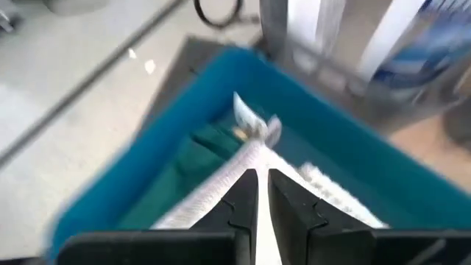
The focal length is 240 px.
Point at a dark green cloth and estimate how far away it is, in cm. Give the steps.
Position in the image: (208, 147)
Edges: (118, 226), (229, 129)
Span in pixels = √((229 - 118)² + (226 - 129)²) = 147 px
Physical span ≈ 10.7 cm
Depth = focal length · physical span / span in pixels = 240 · 10.7 / 147 = 17.5 cm
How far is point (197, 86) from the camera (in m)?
0.166
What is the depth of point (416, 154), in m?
0.194
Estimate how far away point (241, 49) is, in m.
0.169
